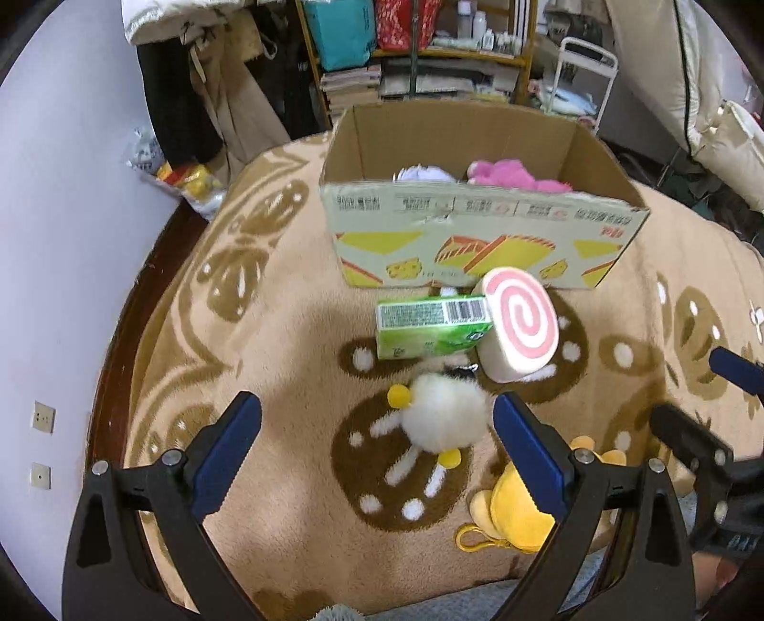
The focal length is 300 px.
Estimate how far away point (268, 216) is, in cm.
33.1
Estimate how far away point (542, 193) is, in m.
0.146
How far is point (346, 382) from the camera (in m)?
0.224
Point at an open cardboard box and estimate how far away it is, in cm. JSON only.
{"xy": [482, 229], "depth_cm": 18.0}
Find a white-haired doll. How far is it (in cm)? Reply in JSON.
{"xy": [420, 172], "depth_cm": 24.2}
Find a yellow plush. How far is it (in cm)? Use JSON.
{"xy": [517, 515], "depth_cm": 14.0}
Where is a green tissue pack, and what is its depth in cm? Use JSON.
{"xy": [429, 325], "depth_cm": 18.2}
